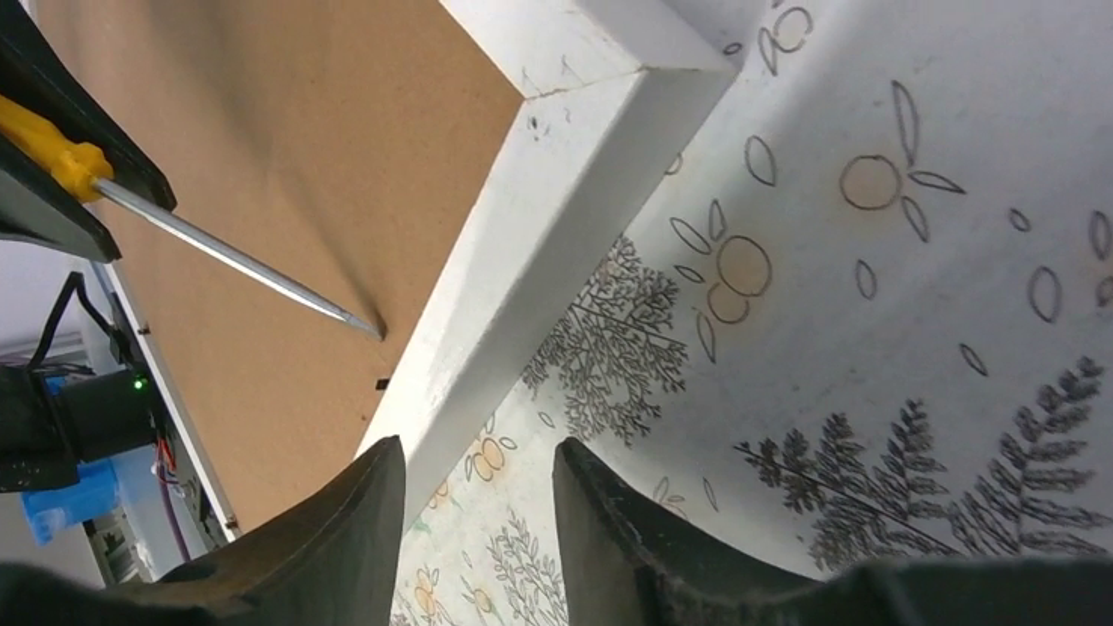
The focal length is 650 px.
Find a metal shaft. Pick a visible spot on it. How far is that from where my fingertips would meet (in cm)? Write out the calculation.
Where the fingertips would meet: at (477, 450), depth ≈ 14.9 cm
Metal shaft: at (180, 227), depth ≈ 18.2 cm
Forward = object depth − fingertip depth = 18.2 − 14.9 = 3.3 cm
Right of the fingertips ≈ -8.4 cm
Down from the fingertips ≈ -5.8 cm
Total distance = √(forward² + right² + down²) = √(3.3² + (-8.4)² + (-5.8)²) = 10.7 cm
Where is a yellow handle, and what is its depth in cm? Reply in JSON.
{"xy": [73, 162], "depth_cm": 17.8}
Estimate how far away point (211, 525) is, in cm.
49.6
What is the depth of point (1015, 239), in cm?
8.5
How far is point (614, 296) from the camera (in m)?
0.140
